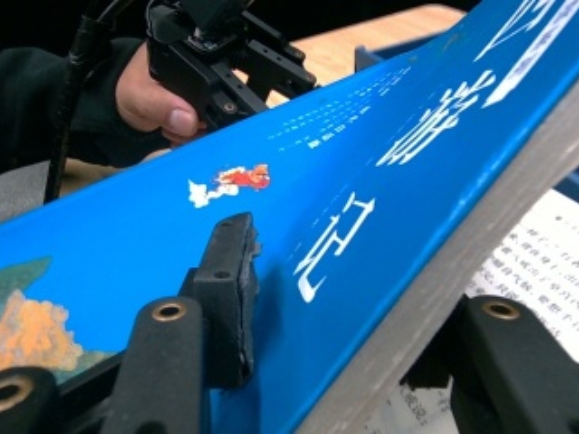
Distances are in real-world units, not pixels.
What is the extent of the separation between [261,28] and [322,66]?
0.312 m

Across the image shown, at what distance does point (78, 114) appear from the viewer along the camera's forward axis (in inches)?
10.57

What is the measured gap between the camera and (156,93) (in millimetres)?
231

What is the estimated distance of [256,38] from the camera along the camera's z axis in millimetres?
257

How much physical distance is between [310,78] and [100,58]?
13.8 centimetres

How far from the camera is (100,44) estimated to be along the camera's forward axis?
0.245 meters

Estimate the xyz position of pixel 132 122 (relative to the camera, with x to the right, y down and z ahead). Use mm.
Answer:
(-107, -65, 266)

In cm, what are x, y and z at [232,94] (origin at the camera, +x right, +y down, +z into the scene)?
(-3.2, -6.9, 22.0)

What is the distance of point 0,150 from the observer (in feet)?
1.045

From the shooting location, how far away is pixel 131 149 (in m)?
0.298

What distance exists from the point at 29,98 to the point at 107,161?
0.069 meters

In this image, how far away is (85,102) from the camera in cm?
26.5

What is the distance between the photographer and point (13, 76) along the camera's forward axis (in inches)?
11.32

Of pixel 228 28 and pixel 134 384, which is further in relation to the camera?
pixel 228 28

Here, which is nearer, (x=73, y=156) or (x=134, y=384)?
(x=134, y=384)

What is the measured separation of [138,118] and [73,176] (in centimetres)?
14.9
